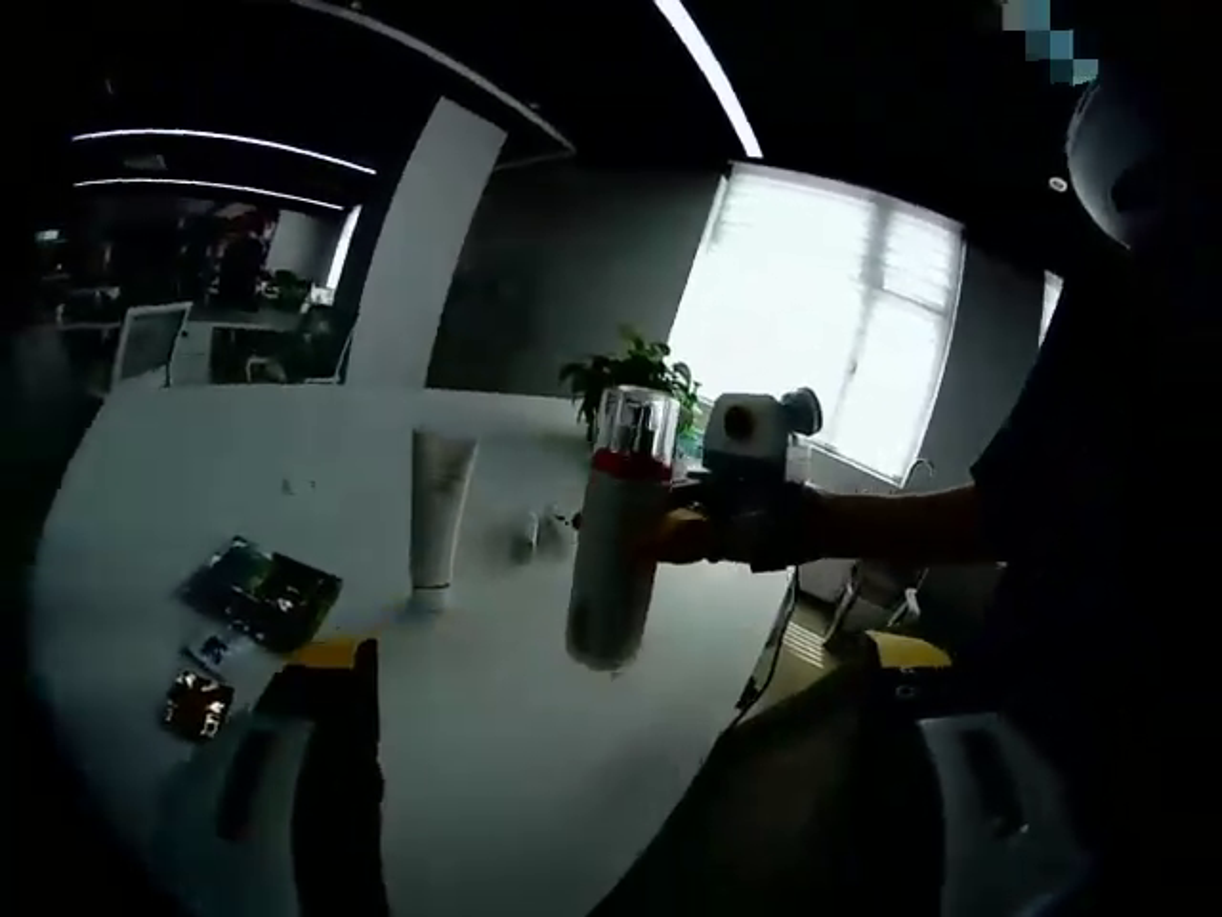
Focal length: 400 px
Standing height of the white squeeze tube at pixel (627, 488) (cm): 26.2
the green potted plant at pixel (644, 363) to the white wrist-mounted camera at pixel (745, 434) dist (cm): 88.3
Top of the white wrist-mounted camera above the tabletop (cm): 29.2
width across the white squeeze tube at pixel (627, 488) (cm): 3.5
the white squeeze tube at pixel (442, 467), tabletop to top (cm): 17.1
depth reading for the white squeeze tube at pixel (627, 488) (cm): 21.1
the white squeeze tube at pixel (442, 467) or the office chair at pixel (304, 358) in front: white squeeze tube
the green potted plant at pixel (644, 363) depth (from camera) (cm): 112.6
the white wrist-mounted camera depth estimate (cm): 28.0
